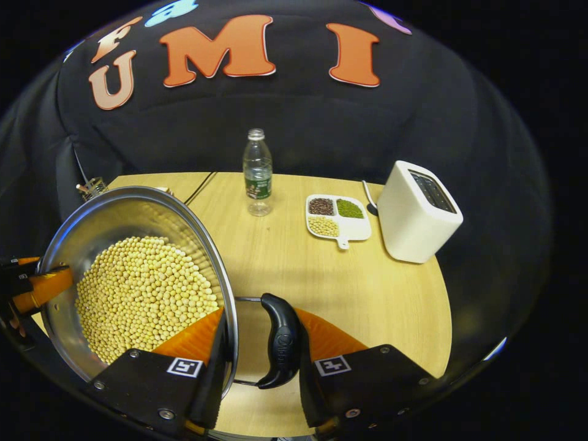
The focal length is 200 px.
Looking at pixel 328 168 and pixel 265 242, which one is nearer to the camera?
pixel 265 242

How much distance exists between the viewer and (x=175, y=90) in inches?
15.94

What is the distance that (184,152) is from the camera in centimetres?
60.8

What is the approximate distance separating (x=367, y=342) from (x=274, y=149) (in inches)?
25.70

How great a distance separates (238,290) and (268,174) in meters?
0.241

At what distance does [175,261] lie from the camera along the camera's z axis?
0.180 metres

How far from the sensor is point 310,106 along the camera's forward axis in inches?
20.08

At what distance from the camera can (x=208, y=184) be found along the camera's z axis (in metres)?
0.520

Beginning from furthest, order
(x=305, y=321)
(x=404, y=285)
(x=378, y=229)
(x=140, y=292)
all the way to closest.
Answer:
(x=378, y=229) → (x=404, y=285) → (x=140, y=292) → (x=305, y=321)

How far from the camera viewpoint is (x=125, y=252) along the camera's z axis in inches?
6.85

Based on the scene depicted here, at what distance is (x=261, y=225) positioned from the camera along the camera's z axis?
1.348ft

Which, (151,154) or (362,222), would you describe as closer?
(362,222)

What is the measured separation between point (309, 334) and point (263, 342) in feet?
0.630

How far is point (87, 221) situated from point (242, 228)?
29.8cm

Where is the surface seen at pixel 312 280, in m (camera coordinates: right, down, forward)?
(0.034, 0.116, 0.322)

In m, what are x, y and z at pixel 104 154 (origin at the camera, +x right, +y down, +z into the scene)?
(-0.756, -0.333, 0.473)

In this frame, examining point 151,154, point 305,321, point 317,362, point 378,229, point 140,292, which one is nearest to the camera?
point 317,362

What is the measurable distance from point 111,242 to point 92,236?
32 millimetres

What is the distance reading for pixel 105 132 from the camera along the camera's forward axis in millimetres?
405

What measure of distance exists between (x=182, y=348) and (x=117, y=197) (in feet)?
0.624

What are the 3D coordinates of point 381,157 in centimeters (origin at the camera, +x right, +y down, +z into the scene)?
(32.4, -25.3, 62.2)

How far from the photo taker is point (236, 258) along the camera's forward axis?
341 millimetres

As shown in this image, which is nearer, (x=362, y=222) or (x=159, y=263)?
(x=159, y=263)
